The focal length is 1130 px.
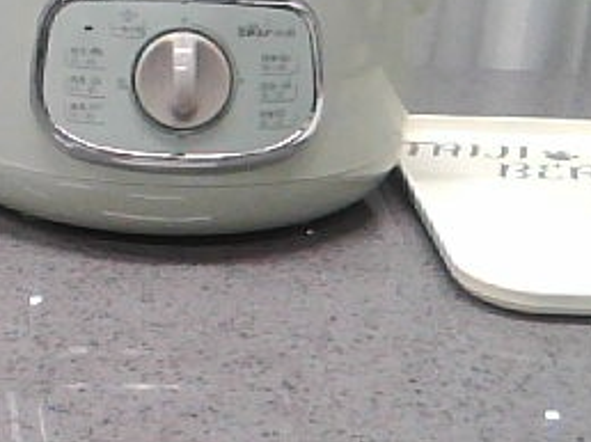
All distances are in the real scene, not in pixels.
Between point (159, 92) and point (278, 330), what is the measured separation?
0.10 m

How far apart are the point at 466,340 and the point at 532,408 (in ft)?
0.17

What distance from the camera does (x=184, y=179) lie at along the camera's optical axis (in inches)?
18.41

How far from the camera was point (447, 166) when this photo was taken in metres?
0.64

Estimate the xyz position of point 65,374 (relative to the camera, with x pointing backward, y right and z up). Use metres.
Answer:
(-0.390, -0.080, -0.053)

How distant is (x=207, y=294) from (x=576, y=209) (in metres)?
0.22

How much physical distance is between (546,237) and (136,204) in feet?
0.62

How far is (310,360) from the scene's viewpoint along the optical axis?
0.41 meters

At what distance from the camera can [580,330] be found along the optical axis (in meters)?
0.46

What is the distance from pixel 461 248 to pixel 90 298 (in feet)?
0.53

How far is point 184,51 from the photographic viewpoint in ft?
1.45

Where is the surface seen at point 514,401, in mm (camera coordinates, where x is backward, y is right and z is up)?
(-398, 75, -63)

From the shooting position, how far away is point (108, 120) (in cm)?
45.3

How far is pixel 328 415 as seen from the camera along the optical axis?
377mm

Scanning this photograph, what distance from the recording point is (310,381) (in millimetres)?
399

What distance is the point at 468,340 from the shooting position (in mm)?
439

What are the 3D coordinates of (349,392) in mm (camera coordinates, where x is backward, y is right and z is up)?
(-394, 19, -60)
